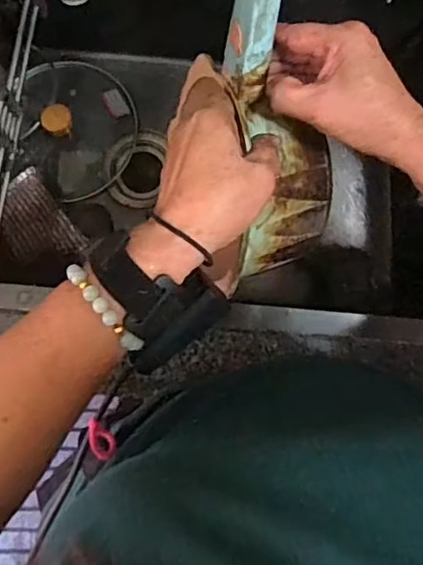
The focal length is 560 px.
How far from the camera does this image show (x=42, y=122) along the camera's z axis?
693mm

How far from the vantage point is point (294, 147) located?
1.244 feet

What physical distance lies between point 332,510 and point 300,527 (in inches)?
0.54

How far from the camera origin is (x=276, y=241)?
0.40 meters

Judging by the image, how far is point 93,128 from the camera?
786 millimetres

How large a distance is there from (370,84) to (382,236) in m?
0.43

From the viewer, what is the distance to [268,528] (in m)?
0.22

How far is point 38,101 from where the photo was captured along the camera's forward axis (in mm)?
740

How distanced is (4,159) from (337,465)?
515 mm

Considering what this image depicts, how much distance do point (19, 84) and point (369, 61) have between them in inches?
18.02

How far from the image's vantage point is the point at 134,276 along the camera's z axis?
0.31 meters

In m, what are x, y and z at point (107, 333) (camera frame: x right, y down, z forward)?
(-0.055, 0.023, 0.304)

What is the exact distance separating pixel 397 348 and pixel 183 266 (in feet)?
1.00

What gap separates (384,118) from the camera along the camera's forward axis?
323 mm

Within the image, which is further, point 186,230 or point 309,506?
point 186,230

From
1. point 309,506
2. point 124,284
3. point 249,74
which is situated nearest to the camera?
point 309,506

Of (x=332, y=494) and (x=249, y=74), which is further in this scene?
(x=249, y=74)

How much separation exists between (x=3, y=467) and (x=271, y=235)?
21.1 cm

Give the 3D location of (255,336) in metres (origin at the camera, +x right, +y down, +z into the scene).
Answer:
(0.040, 0.044, 0.546)

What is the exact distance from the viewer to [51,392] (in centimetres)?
29.8

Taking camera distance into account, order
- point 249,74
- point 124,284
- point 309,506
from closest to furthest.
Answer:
point 309,506, point 124,284, point 249,74

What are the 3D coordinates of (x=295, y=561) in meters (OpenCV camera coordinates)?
(0.027, 0.089, 0.215)
